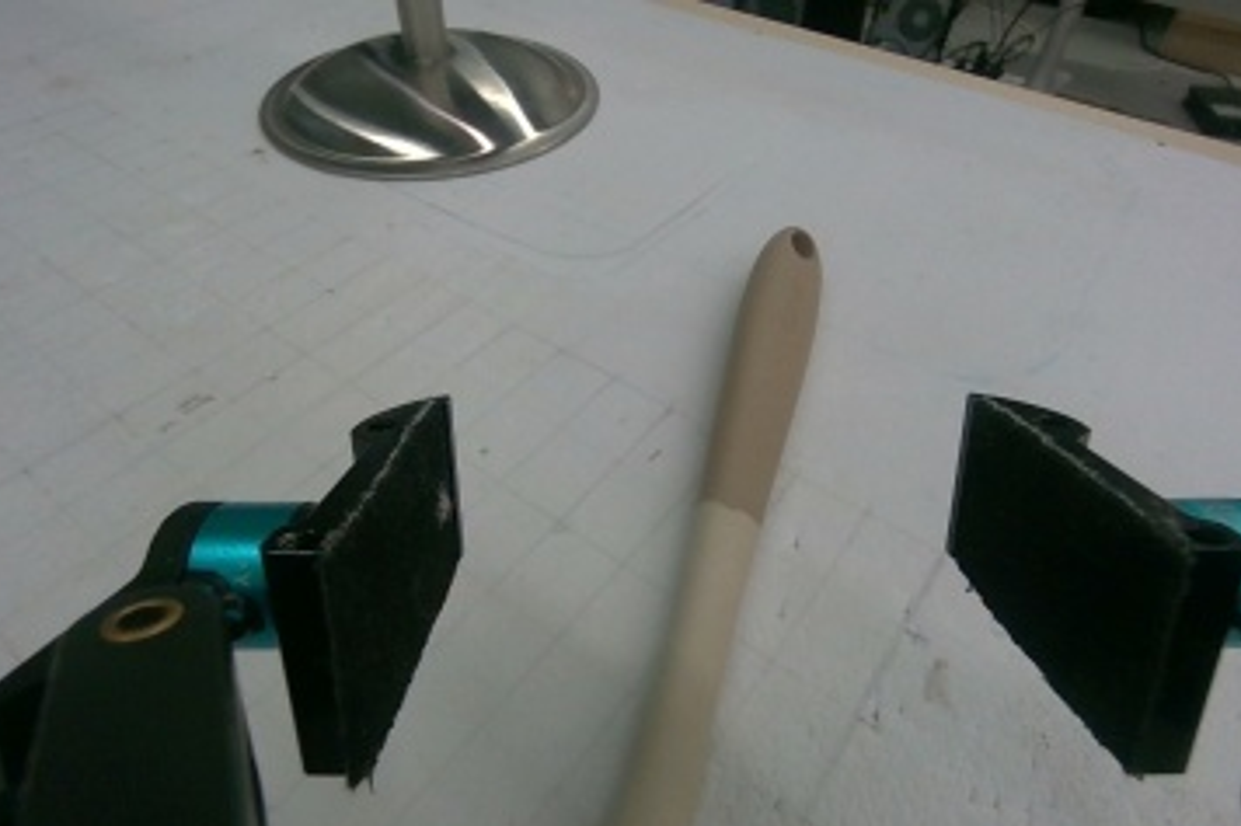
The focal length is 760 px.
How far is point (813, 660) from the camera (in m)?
0.16
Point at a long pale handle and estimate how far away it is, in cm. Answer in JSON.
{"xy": [657, 803], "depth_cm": 13.9}
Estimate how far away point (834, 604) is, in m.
0.17
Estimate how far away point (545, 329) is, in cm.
23.1
